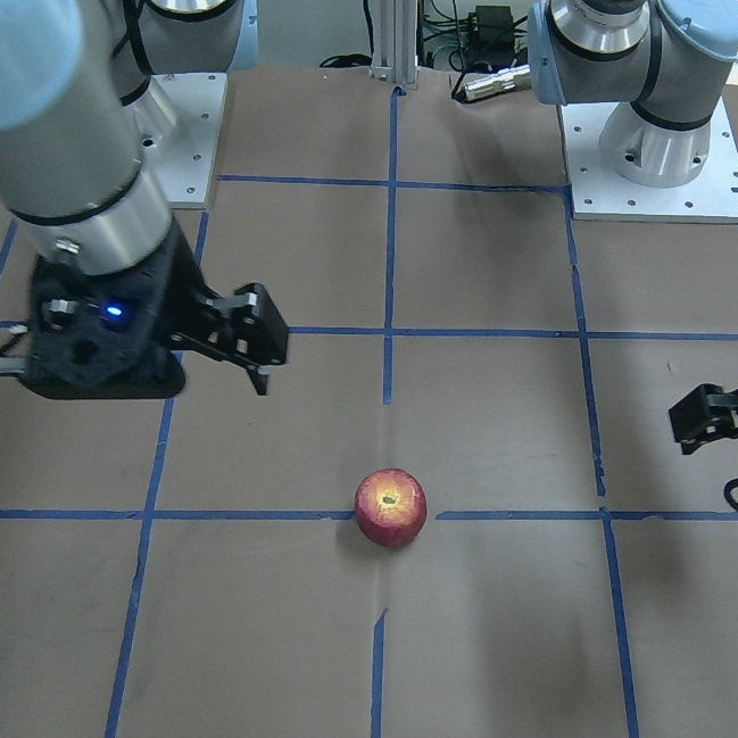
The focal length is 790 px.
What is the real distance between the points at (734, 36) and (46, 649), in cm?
99.5
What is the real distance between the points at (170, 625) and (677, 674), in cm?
50.6
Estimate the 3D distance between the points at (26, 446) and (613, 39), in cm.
79.3
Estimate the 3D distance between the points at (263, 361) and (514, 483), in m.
0.40
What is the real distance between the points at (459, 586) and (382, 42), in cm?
78.4
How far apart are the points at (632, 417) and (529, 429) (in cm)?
12.6
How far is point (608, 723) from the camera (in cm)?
75.8
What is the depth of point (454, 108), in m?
1.16
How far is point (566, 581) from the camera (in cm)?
82.7
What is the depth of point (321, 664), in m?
0.77
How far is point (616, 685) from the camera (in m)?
0.78
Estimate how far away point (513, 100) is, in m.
1.17
